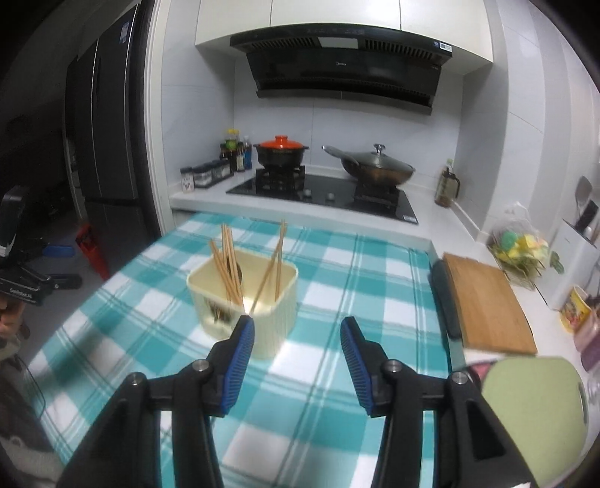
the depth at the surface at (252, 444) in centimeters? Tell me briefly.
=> Estimated at 24.2 centimeters.
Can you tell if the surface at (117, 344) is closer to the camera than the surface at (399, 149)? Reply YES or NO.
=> YES
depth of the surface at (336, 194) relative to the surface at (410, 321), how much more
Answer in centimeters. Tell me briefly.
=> by 46.7 centimeters
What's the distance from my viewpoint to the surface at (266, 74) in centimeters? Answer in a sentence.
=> Its depth is about 83.3 centimeters.
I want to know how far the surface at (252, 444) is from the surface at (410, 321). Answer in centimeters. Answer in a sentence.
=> I'd say 38.7 centimeters.
